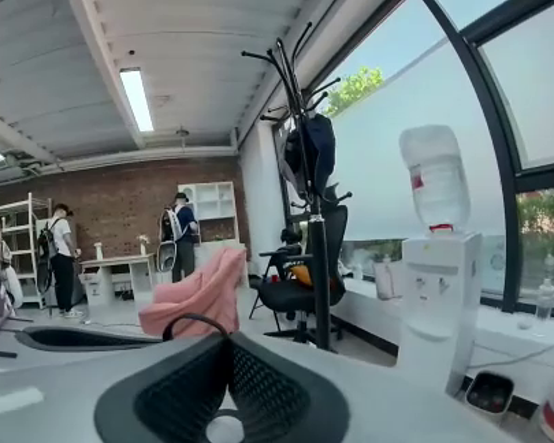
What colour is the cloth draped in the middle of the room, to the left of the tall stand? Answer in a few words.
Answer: Pink.
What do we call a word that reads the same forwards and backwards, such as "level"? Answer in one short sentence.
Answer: It is called a palindrome.
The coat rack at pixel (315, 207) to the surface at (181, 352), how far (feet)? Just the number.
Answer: 2.2
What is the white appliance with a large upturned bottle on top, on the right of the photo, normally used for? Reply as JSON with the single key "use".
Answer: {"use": "dispensing drinking water"}
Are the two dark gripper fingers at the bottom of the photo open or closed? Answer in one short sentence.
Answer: The gripper is open, with a gap between its two fingers.
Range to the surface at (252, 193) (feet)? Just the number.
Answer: 12.0
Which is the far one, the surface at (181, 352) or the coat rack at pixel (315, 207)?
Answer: coat rack at pixel (315, 207)
